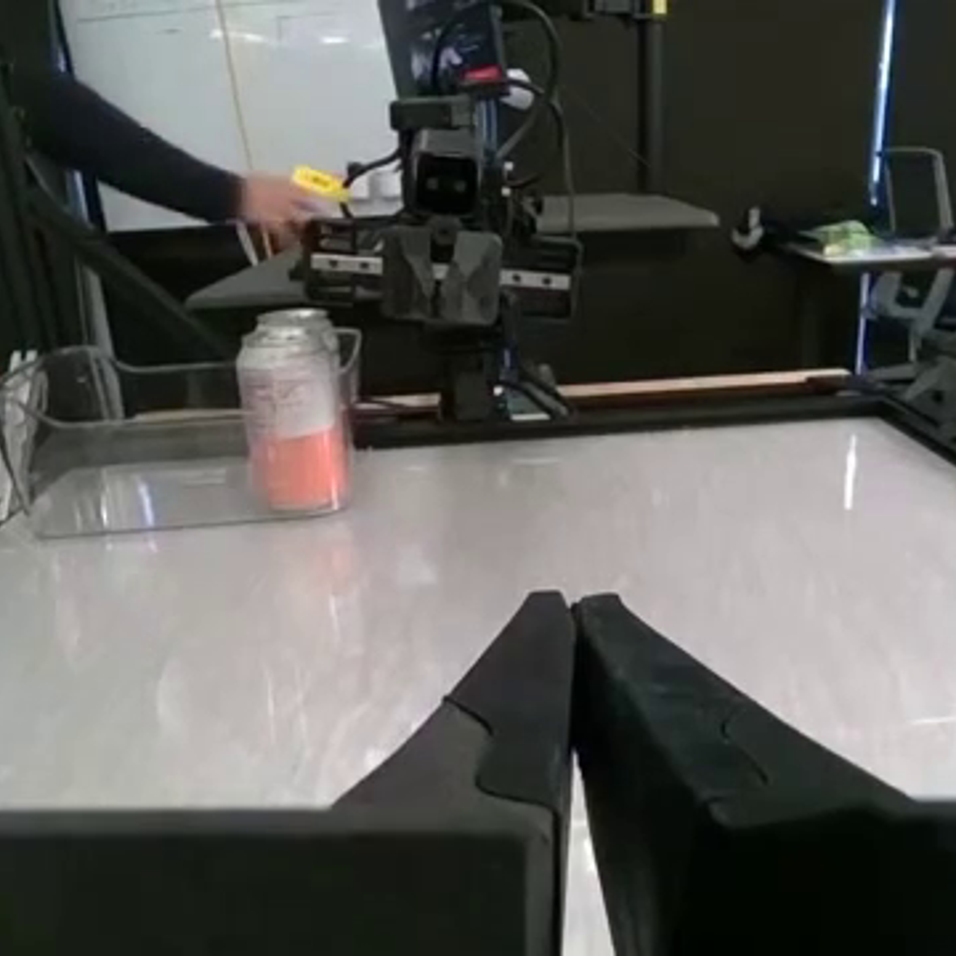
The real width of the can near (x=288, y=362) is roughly 7 cm.
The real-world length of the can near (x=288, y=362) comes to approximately 14 cm.
